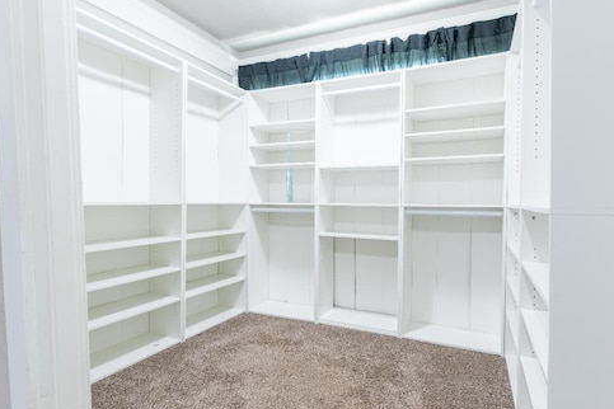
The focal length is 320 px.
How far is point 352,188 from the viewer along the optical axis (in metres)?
2.68

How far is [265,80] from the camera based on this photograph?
2930mm

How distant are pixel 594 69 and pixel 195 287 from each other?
2629mm

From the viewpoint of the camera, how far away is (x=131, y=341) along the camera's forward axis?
7.68 ft

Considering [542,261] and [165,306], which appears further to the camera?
[165,306]

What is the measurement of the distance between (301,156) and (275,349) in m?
1.60

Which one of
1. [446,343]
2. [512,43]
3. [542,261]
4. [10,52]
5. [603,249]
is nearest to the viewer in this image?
[603,249]

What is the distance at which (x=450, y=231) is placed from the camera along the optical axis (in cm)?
231

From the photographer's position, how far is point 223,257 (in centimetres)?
267

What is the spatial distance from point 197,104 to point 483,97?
2.26m

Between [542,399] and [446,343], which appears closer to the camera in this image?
[542,399]

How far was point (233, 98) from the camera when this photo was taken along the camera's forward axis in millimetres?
2834

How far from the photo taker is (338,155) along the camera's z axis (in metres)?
2.72

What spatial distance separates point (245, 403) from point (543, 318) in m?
1.42

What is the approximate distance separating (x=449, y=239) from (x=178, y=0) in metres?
2.65

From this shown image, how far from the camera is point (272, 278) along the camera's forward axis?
309 centimetres

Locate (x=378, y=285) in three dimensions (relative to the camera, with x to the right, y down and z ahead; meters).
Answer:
(0.61, 0.68, 2.60)

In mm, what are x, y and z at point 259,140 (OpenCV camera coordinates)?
(-406, -586, 2970)

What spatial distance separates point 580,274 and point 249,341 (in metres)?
2.08

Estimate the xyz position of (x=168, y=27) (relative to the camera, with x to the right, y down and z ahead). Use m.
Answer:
(-1.01, -1.33, 2.51)

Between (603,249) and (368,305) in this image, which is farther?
(368,305)

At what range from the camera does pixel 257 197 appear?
9.55ft

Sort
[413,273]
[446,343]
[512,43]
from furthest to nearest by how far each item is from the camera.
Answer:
[413,273] → [446,343] → [512,43]
